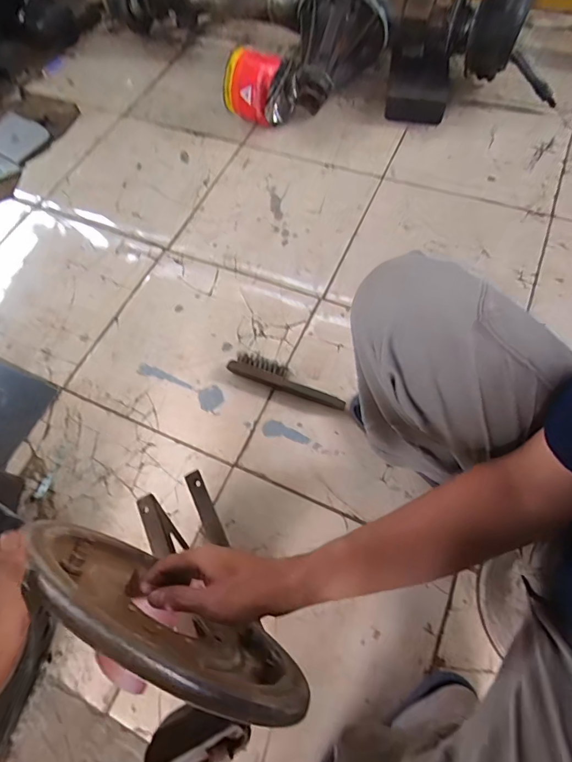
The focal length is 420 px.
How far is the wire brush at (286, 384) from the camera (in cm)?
82.2
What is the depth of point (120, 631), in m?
0.370
